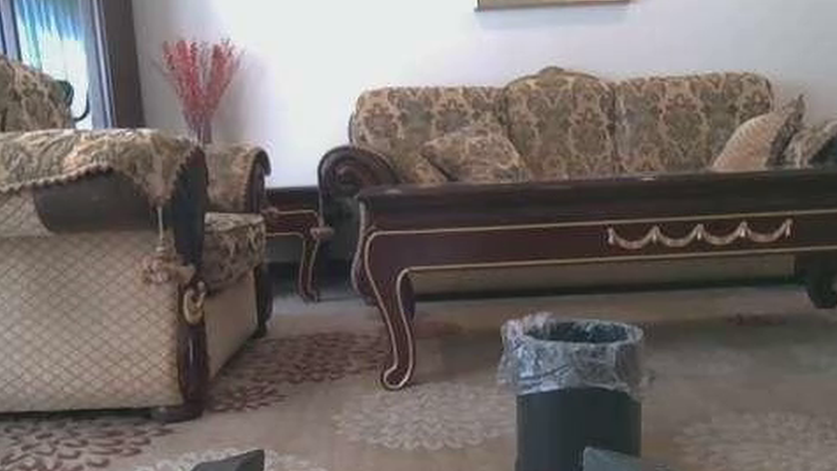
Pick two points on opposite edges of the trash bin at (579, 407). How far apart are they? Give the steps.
True span ~ 20.0 cm
Edges: (517, 404), (640, 410)
Span in pixels = sqrt((640 - 517)**2 + (410 - 404)**2) = 123 px
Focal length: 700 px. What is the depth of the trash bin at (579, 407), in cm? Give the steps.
Depth = focal length * true span / span in pixels = 700 * 20.0 / 123 = 113.8 cm
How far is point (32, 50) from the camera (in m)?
3.289
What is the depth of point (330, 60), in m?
3.650
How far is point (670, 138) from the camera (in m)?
3.334
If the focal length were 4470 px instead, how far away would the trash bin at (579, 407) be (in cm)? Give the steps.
Depth = focal length * true span / span in pixels = 4470 * 20.0 / 123 = 726.8 cm
